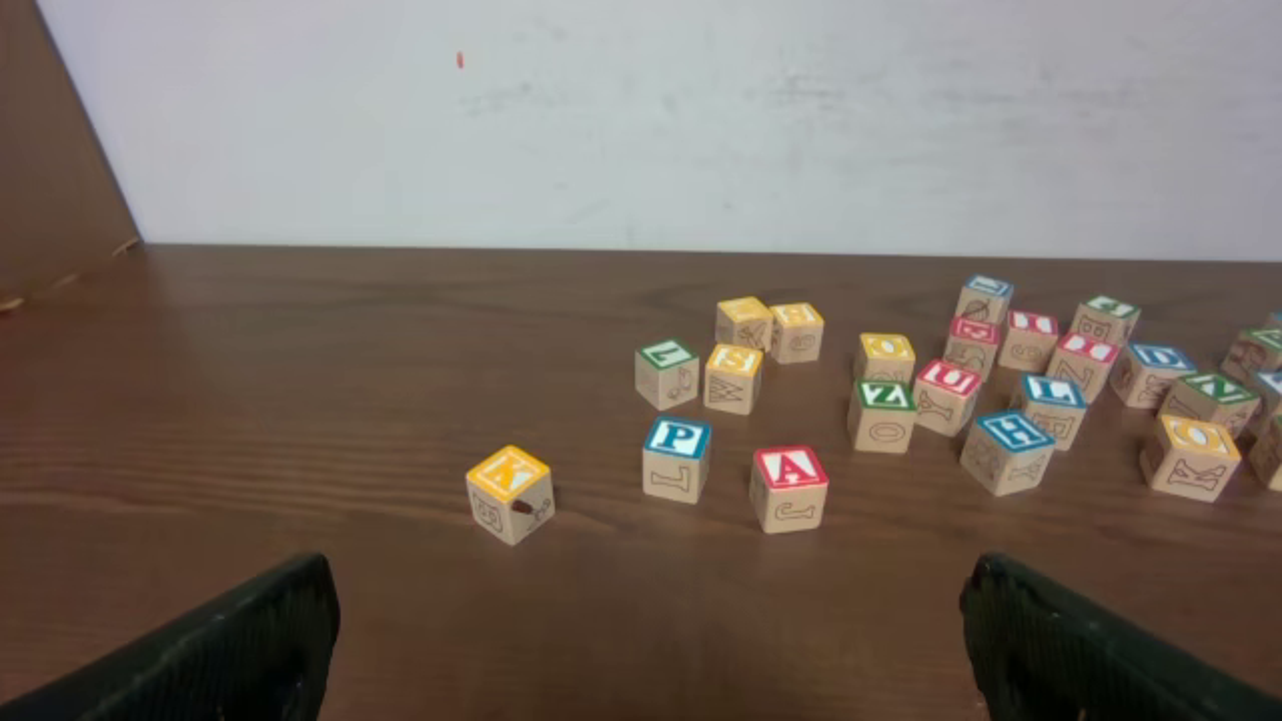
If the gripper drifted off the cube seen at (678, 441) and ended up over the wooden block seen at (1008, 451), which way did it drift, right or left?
Right.

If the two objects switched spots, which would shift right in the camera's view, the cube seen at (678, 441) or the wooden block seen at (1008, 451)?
The cube.

